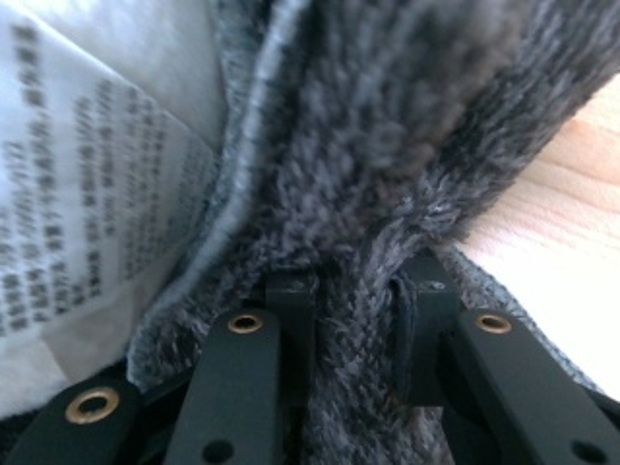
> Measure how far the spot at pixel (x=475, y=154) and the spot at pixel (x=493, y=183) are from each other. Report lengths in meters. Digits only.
0.009
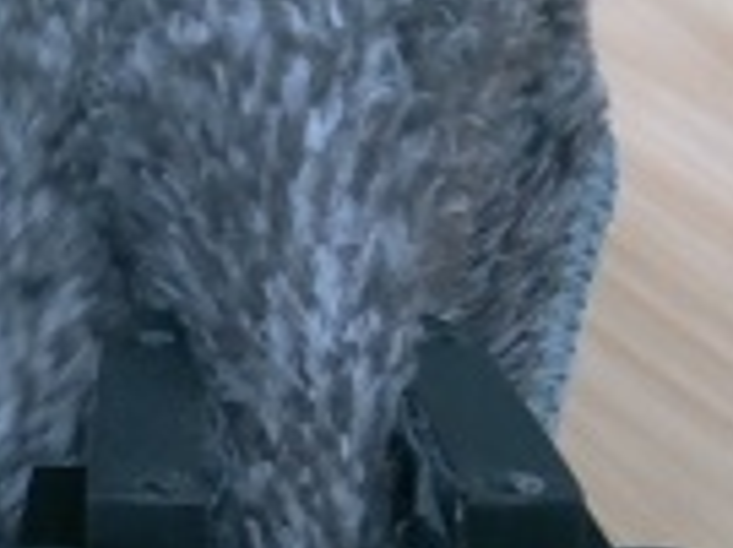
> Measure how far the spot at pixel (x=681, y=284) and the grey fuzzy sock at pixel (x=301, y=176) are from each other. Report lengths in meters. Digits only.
0.221
